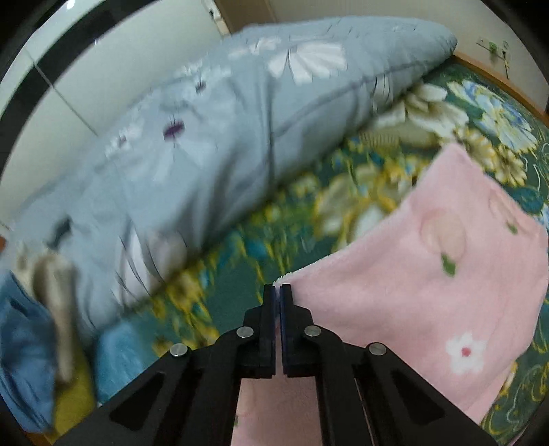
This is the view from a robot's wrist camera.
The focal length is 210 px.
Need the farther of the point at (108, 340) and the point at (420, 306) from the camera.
the point at (108, 340)

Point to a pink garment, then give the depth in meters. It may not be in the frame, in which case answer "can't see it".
(446, 257), 0.117 m

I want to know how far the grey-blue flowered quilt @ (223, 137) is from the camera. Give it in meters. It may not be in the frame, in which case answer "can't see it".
approximately 0.174 m

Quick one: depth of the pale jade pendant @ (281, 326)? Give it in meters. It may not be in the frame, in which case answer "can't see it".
can't see it

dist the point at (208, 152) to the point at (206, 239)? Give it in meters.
approximately 0.080 m

